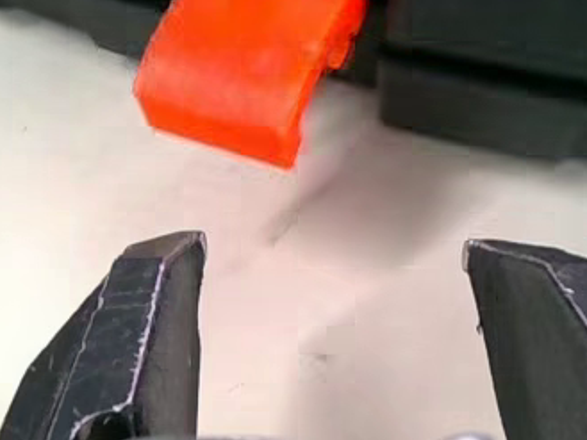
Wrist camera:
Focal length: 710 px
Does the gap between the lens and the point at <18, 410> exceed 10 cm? No
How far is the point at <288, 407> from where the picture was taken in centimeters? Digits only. 13.0
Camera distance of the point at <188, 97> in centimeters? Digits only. 11.9
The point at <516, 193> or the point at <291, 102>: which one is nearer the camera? point at <291, 102>
